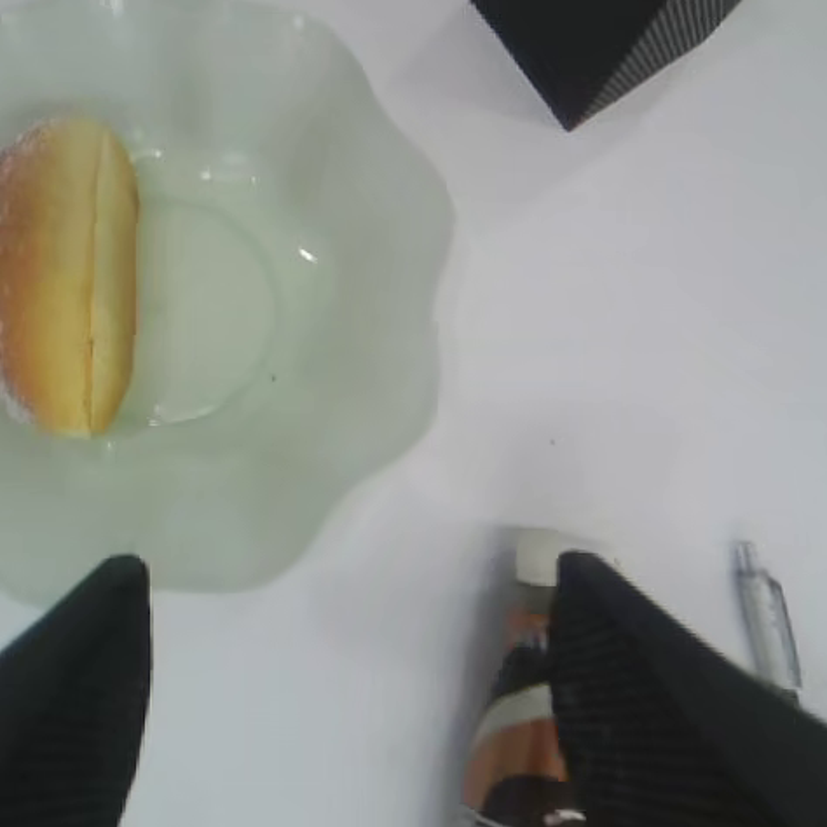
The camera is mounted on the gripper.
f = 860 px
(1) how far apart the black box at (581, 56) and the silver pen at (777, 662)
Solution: 23.7 cm
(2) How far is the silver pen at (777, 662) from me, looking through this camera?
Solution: 33.1 cm
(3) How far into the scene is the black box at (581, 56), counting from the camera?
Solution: 30.5 cm
